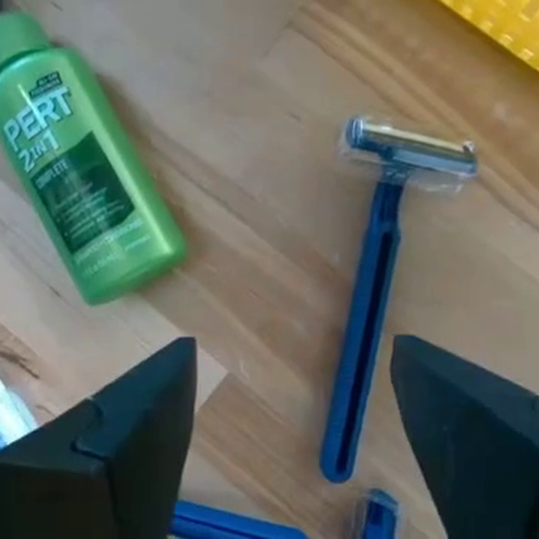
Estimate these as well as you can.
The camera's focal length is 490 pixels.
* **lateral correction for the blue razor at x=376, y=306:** Right
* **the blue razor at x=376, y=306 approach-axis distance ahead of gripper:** 4 cm
